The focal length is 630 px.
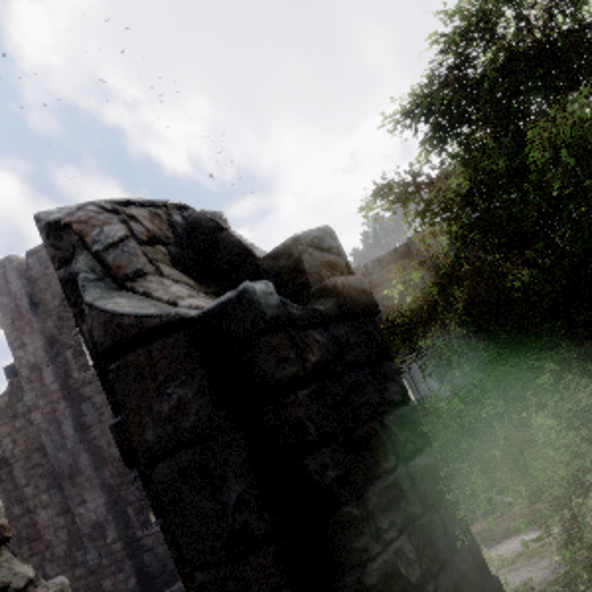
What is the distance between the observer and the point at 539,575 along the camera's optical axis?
10441 mm

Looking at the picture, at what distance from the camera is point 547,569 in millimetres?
10466

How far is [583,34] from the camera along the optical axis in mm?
4955

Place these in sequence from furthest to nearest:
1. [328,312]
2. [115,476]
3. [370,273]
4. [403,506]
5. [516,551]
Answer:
[115,476] → [370,273] → [516,551] → [328,312] → [403,506]

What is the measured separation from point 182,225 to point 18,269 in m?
22.1

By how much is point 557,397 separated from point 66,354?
75.8 ft

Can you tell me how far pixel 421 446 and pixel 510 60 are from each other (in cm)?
334

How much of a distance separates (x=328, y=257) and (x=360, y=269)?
1663 cm

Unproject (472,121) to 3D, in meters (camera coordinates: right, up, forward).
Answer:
(1.80, 1.78, 6.24)

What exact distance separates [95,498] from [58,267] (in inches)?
832

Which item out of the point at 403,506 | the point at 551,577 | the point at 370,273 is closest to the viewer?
the point at 403,506

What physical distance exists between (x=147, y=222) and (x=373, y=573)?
9.52ft

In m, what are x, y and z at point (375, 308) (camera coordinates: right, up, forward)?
(0.59, -0.09, 4.52)

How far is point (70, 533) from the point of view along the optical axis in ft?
79.4

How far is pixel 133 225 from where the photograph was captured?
4698mm

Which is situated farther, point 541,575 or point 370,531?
point 541,575

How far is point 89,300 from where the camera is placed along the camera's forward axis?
3.80m

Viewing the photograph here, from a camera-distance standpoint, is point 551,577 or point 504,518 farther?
point 504,518

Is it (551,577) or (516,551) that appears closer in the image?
(551,577)

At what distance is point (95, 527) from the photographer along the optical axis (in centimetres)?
2345

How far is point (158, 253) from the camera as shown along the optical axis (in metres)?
4.77

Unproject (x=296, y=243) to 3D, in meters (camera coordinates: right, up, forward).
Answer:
(0.04, 0.37, 4.62)

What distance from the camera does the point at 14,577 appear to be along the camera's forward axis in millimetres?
6185
